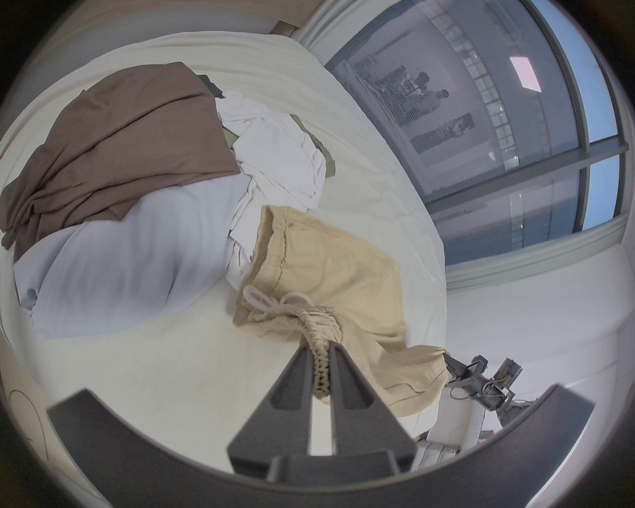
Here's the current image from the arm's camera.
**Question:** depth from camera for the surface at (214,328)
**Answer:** 17.8 cm

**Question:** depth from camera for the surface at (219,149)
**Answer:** 18.7 cm

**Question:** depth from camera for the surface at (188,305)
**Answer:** 16.1 cm

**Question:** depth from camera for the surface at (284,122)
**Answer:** 28.0 cm

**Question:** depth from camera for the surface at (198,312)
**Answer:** 17.2 cm

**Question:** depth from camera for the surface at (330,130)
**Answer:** 42.5 cm

